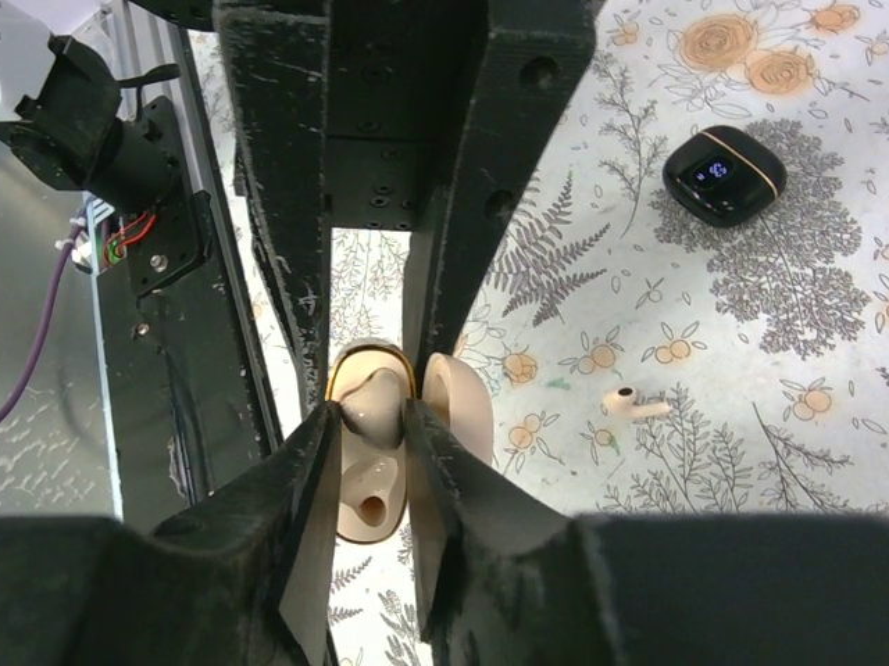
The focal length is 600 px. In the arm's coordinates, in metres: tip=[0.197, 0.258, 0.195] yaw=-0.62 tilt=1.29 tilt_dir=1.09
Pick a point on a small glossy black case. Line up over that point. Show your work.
Small glossy black case: pixel (723, 169)
Where the gripper would land: (371, 413)
Gap right in the picture ≈ 0.115 m
Gap up in the picture ≈ 0.151 m
Picture right, in the arm's axes = (cos(yaw), sin(yaw)) = (cos(-0.62), sin(-0.62)) = (0.814, -0.581)
Picture up, in the arm's axes = (-sin(yaw), cos(yaw)) = (0.581, 0.814)
Move = gap right × picture right + gap up × picture up = 0.115 × (0.814, -0.581) + 0.151 × (0.581, 0.814) = (0.181, 0.056) m
Target = tip + move = (0.197, 0.258) + (0.181, 0.056) = (0.378, 0.314) m
Distance to move = √(0.181² + 0.056²) = 0.189 m
Lined up before moving (within 0.02 m)? 0.189 ≥ 0.02, so no
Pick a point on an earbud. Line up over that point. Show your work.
Earbud: pixel (621, 405)
Where the gripper would land: (371, 413)
Gap right in the picture ≈ 0.049 m
Gap up in the picture ≈ 0.041 m
Picture right, in the arm's axes = (cos(yaw), sin(yaw)) = (cos(-0.62), sin(-0.62)) = (0.814, -0.581)
Picture up, in the arm's axes = (-sin(yaw), cos(yaw)) = (0.581, 0.814)
Move = gap right × picture right + gap up × picture up = 0.049 × (0.814, -0.581) + 0.041 × (0.581, 0.814) = (0.064, 0.005) m
Target = tip + move = (0.197, 0.258) + (0.064, 0.005) = (0.261, 0.263) m
Distance to move = √(0.064² + 0.005²) = 0.064 m
Lined up before moving (within 0.02 m)? 0.064 ≥ 0.02, so no
